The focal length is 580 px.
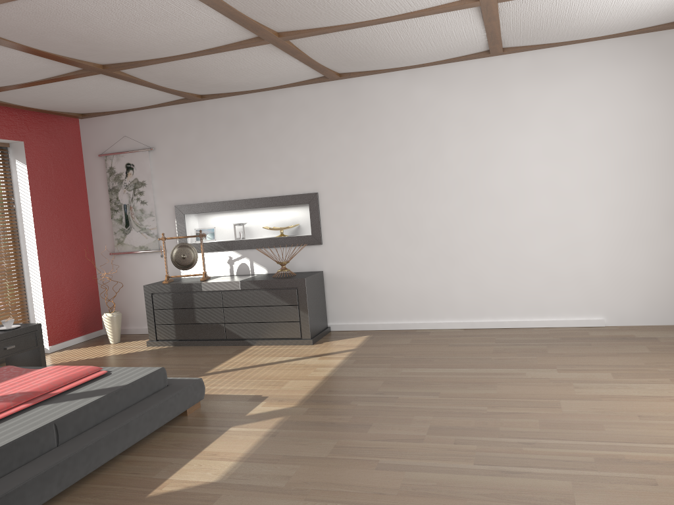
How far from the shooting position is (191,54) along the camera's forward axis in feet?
13.4

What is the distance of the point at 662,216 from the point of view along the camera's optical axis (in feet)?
15.8

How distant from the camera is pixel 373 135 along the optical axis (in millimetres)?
5467

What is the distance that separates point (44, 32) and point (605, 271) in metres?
4.52

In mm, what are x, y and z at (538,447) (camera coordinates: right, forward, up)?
(954, 2761, -923)

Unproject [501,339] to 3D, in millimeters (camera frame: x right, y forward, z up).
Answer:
(1375, 4867, -727)

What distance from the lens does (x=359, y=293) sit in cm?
566

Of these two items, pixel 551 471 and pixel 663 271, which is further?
pixel 663 271

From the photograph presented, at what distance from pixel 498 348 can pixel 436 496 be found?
2.40m

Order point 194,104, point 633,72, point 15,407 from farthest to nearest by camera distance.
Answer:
point 194,104 > point 633,72 > point 15,407

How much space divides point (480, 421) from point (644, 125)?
310cm

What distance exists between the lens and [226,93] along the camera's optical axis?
5540mm

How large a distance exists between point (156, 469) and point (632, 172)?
4258 millimetres

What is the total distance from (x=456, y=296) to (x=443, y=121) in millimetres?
1599

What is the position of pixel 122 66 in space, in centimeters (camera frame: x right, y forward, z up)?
(-157, 426, 136)

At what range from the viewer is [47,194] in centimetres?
593

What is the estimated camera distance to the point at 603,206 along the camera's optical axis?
4943mm

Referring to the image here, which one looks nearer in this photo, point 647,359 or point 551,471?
point 551,471

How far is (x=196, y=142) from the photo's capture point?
6021mm

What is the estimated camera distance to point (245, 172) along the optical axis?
589 centimetres

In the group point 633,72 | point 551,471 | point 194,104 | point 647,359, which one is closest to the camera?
point 551,471

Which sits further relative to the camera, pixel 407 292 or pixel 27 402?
pixel 407 292

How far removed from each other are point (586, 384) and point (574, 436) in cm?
82
